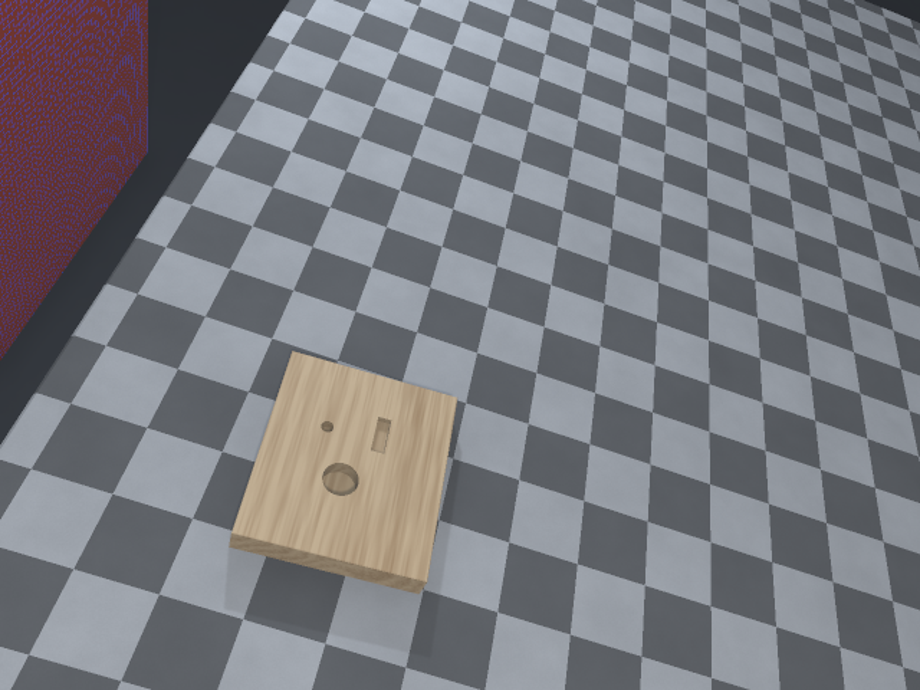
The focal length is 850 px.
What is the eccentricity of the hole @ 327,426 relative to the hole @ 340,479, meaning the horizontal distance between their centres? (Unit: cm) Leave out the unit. 3
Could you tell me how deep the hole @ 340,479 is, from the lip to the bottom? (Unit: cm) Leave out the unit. 1
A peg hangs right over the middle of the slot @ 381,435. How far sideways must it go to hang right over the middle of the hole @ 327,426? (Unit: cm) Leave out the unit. 3
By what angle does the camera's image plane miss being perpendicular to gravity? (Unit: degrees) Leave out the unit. 41
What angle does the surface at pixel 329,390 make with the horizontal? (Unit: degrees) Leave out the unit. 0
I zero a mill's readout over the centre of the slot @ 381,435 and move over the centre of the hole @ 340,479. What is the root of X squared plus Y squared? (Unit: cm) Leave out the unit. 4
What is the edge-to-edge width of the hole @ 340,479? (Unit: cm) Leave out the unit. 2
